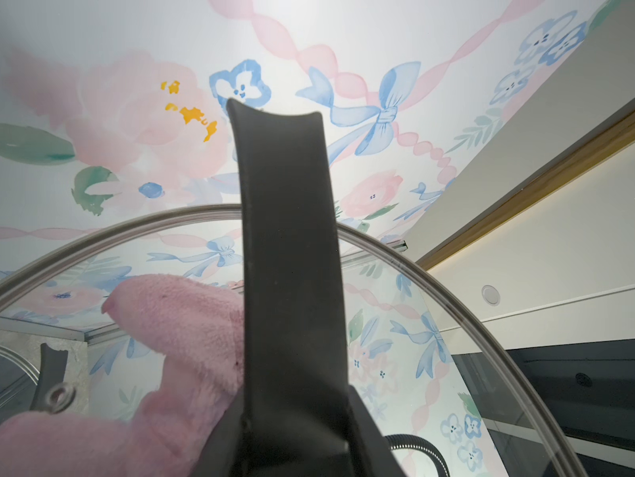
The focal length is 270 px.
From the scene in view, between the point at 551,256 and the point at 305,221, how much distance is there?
1.92m

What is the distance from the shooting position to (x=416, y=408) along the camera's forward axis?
2.446 feet

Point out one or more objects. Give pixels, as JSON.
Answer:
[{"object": "cloth", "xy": [187, 325]}]

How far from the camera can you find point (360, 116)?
358 mm

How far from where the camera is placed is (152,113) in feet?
0.79

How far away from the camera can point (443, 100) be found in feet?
1.31

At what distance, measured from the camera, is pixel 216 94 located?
25.0 cm

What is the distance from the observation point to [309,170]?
95 millimetres

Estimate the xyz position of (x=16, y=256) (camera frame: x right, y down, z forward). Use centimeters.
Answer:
(-40.9, 2.3, 33.0)

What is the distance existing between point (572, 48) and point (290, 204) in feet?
1.77

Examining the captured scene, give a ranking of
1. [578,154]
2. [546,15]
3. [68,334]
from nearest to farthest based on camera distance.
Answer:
[546,15]
[68,334]
[578,154]

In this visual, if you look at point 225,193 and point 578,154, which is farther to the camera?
point 578,154

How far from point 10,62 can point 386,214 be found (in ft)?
2.15

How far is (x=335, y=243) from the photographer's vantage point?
92 mm

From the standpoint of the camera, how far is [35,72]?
18.0 centimetres

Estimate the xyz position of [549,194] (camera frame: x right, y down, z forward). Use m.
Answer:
(1.196, -0.210, 1.477)

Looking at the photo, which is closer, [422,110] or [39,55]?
[39,55]

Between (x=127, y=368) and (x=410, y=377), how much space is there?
78.1 cm
